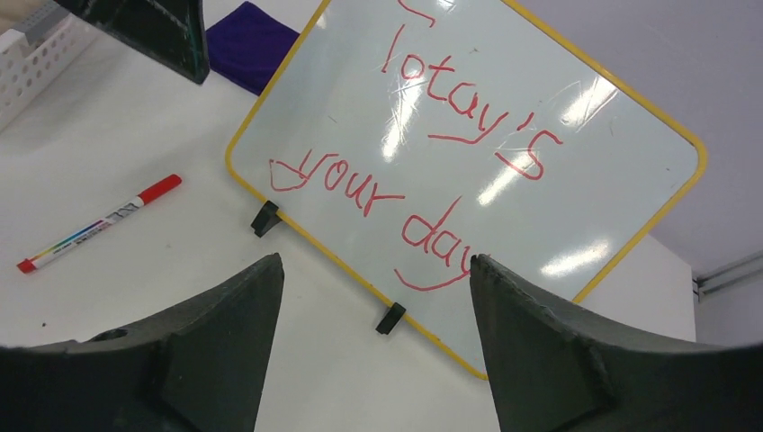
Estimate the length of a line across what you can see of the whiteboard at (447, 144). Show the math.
Actual span ≈ 34.5 cm
Opposite edges: (306, 30), (606, 273)
Span in the image = √((606 − 306)² + (273 − 30)²) = 386 px
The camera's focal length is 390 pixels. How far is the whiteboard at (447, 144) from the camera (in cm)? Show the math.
Distance from the camera = focal length × actual span ÷ span in the image = 390 × 34.5 ÷ 386 = 34.9 cm
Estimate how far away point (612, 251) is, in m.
0.334
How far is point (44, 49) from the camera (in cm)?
36.7
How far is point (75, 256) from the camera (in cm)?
31.8
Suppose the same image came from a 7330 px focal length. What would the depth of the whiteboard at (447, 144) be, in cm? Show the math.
Distance from the camera = focal length × actual span ÷ span in the image = 7330 × 34.5 ÷ 386 = 655.1 cm
